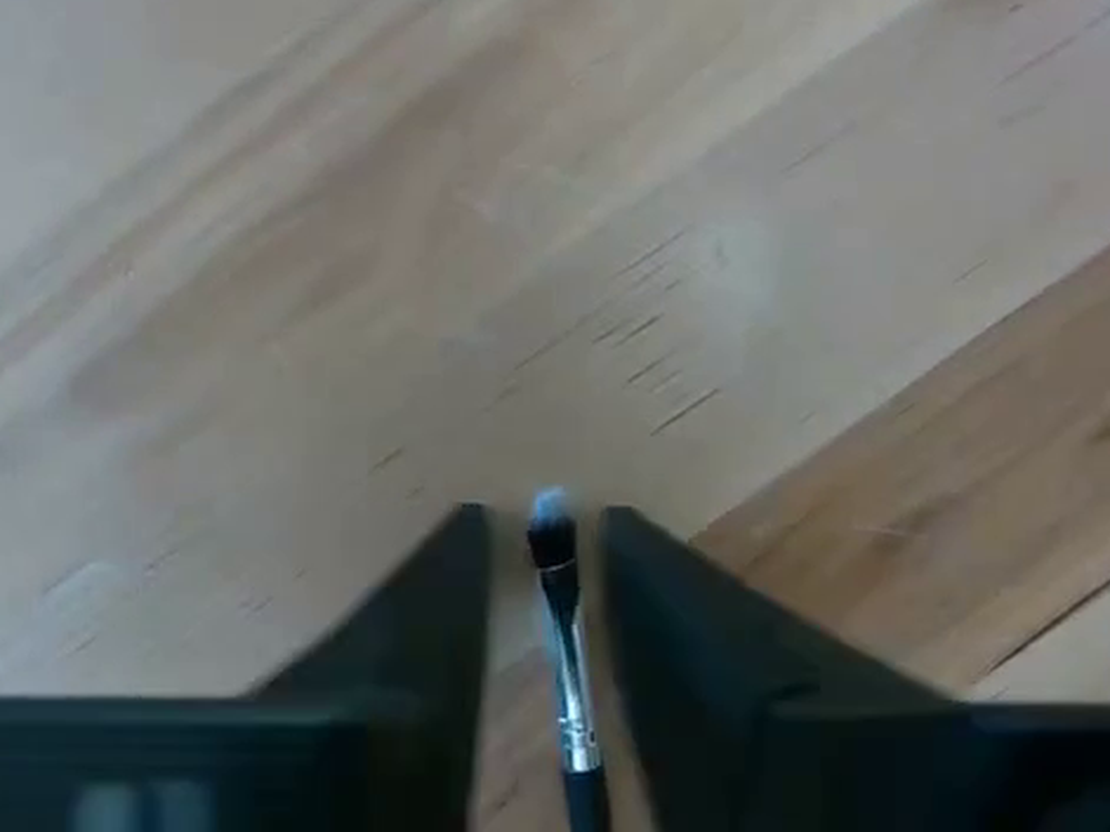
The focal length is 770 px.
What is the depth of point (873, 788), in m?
0.045
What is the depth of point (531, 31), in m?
0.087
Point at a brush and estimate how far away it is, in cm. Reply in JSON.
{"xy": [552, 524], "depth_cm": 9.5}
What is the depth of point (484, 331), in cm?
9.2
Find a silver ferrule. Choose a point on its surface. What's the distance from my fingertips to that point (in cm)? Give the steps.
Where the fingertips would meet: pixel (557, 550), depth ≈ 11.0 cm
Silver ferrule: pixel (566, 642), depth ≈ 9.7 cm
Forward = object depth − fingertip depth = 9.7 − 11.0 = -1.3 cm
Right of the fingertips ≈ 0.0 cm
Down from the fingertips ≈ 1.0 cm
Distance = √(forward² + right² + down²) = √((-1.3)² + 0.0² + 1.0²) = 1.6 cm
